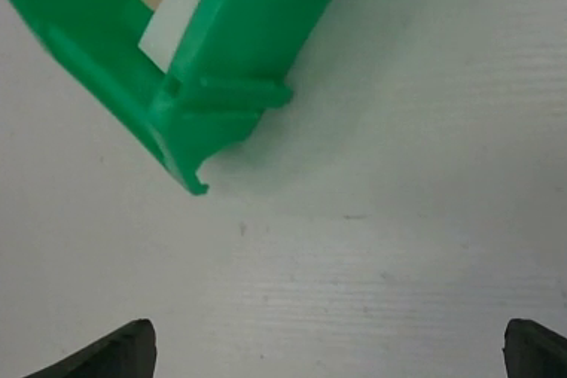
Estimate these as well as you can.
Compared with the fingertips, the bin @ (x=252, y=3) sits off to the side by 2.9 centimeters to the left.
